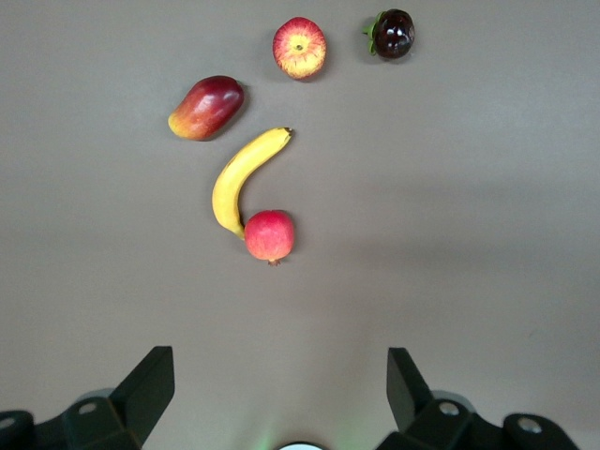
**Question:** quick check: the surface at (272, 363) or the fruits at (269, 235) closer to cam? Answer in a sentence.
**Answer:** The nearer to the camera, of the surface at (272, 363) and the fruits at (269, 235), is the fruits at (269, 235).

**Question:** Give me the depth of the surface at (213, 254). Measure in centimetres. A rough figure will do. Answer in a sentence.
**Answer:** Seen from the camera, the surface at (213, 254) lies at a depth of 62 centimetres.

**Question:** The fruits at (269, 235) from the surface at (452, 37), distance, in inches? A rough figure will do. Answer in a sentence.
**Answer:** The segment joining the fruits at (269, 235) and the surface at (452, 37) has a length of 15 inches.

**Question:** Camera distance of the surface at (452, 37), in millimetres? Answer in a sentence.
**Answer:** The z-distance from the camera to the surface at (452, 37) is 521 millimetres.

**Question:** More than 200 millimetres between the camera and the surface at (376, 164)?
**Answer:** Yes

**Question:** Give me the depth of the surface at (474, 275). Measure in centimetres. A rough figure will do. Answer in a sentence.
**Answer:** The surface at (474, 275) appears at a camera distance of 60 centimetres.

